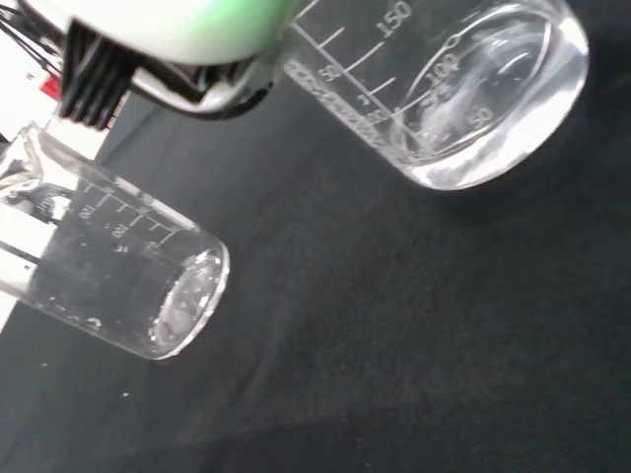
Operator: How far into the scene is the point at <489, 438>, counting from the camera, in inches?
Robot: 5.0 inches.
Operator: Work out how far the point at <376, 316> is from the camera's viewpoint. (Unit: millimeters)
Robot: 174 millimeters.
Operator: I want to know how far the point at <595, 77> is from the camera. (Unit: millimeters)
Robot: 158 millimeters.
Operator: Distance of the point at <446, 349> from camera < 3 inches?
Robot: Nope.
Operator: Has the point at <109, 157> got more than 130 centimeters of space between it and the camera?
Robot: Nope.
